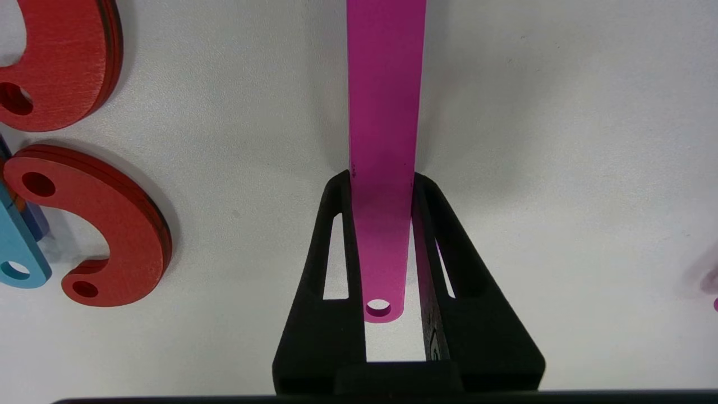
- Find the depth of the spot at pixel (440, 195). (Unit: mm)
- Maybe 105 mm.
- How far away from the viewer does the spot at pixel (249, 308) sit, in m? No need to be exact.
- Around 0.16 m.
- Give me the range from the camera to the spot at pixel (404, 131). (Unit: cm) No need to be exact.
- Around 10 cm.
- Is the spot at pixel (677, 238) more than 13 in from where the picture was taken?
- no
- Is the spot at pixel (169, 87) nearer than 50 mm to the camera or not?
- no
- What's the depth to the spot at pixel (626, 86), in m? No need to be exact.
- Approximately 0.11 m.
